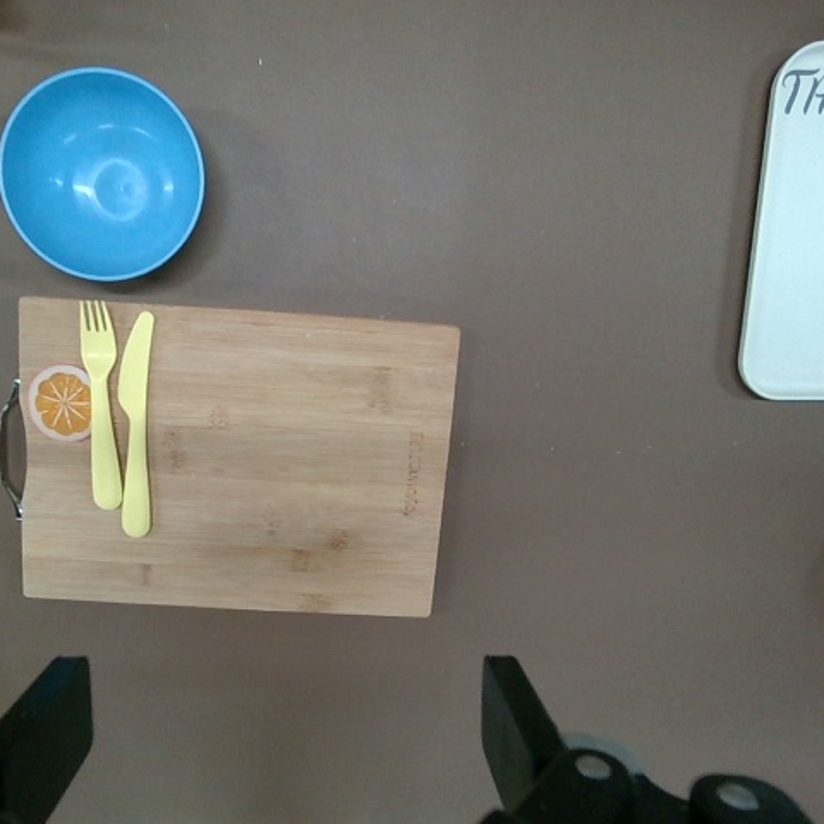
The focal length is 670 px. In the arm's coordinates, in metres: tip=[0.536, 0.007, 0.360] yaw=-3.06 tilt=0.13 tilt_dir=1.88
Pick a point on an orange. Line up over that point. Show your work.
Orange: at (59, 402)
Where the gripper would land: (302, 404)
Offset right in the image ≈ -0.182 m
Offset up in the image ≈ 0.006 m
Image right, in the arm's axes = (cos(yaw), sin(yaw)) = (cos(-3.06), sin(-3.06)) = (-0.997, -0.082)
Image up, in the arm's axes = (-sin(yaw), cos(yaw)) = (0.082, -0.997)
Move = offset right * image right + offset up * image up = -0.182 * (-0.997, -0.082) + 0.006 * (0.082, -0.997) = (0.182, 0.009) m
Goal = tip + move = (0.536, 0.007) + (0.182, 0.009) = (0.718, 0.016) m
Distance to move = sqrt(0.182^2 + 0.009^2) = 0.182 m
Already lined up (within 0.02 m)? 0.182 >= 0.02, so no
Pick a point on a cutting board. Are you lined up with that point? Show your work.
Cutting board: at (299, 428)
Where the gripper would land: (302, 404)
Offset right in the image ≈ -0.004 m
Offset up in the image ≈ -0.019 m
Image right, in the arm's axes = (cos(yaw), sin(yaw)) = (cos(-3.06), sin(-3.06)) = (-0.997, -0.082)
Image up, in the arm's axes = (-sin(yaw), cos(yaw)) = (0.082, -0.997)
Move = offset right * image right + offset up * image up = -0.004 * (-0.997, -0.082) + (-0.019) * (0.082, -0.997) = (0.002, 0.019) m
Goal = tip + move = (0.536, 0.007) + (0.002, 0.019) = (0.538, 0.026) m
Distance to move = sqrt(0.002^2 + 0.019^2) = 0.019 m
Lined up (within 0.02 m)? 0.019 < 0.02, so yes
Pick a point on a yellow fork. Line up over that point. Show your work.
Yellow fork: at (96, 330)
Where the gripper would land: (302, 404)
Offset right in the image ≈ -0.150 m
Offset up in the image ≈ 0.058 m
Image right, in the arm's axes = (cos(yaw), sin(yaw)) = (cos(-3.06), sin(-3.06)) = (-0.997, -0.082)
Image up, in the arm's axes = (-sin(yaw), cos(yaw)) = (0.082, -0.997)
Move = offset right * image right + offset up * image up = -0.150 * (-0.997, -0.082) + 0.058 * (0.082, -0.997) = (0.154, -0.046) m
Goal = tip + move = (0.536, 0.007) + (0.154, -0.046) = (0.690, -0.039) m
Distance to move = sqrt(0.154^2 + (-0.046)^2) = 0.161 m
Already lined up (within 0.02 m)? 0.161 >= 0.02, so no
